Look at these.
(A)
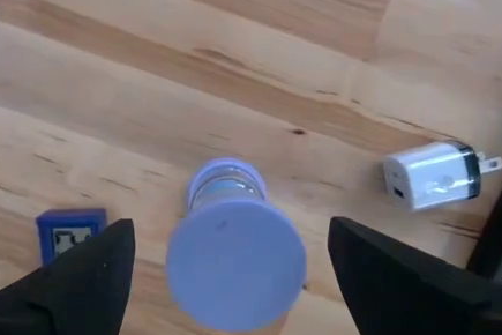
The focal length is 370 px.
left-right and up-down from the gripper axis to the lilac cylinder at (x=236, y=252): left by 0.001 m, then down by 0.007 m
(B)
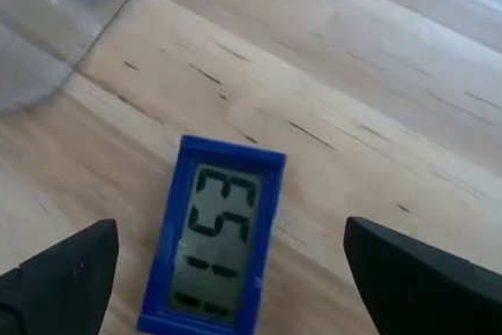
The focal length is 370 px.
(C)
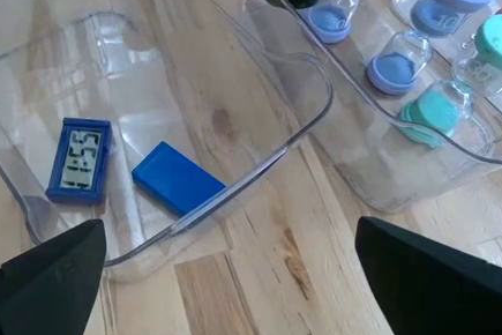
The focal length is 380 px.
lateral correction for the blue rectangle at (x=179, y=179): left
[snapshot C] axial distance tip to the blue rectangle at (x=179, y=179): 0.144 m
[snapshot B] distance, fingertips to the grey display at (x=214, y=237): 0.011 m
